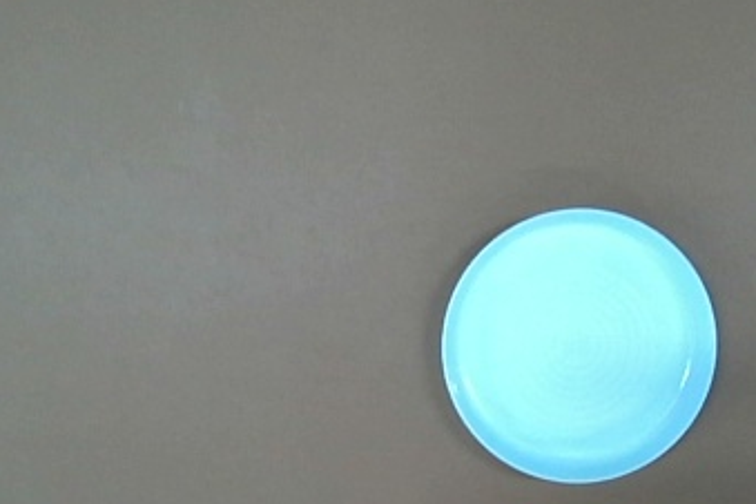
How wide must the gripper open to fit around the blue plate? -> around 7.4 inches
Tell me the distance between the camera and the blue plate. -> around 23.5 inches
